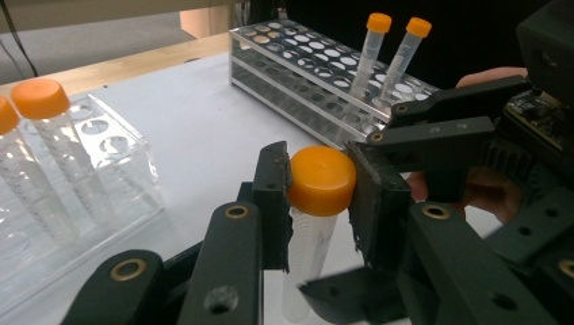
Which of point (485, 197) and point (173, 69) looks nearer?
point (485, 197)

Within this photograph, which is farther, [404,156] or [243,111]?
[243,111]

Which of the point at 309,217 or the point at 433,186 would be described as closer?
the point at 309,217

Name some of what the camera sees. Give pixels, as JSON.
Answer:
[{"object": "clear tube", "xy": [305, 257]}]

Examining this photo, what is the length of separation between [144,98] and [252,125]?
0.136m

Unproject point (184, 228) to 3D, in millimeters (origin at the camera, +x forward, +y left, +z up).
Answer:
(236, 82, -53)

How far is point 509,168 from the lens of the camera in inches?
4.69

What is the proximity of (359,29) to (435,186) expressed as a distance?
1.142m

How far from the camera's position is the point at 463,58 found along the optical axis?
0.814 metres

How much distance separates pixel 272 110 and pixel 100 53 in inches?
72.74

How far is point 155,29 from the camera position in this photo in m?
2.089

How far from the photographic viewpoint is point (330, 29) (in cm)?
123.7

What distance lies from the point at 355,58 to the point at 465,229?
0.307m

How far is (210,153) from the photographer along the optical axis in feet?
0.985

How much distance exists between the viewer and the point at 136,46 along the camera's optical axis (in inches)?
73.25

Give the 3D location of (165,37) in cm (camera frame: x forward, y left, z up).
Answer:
(201.9, 83.5, 86.7)

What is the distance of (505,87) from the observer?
134 mm

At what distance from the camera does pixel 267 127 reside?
344mm
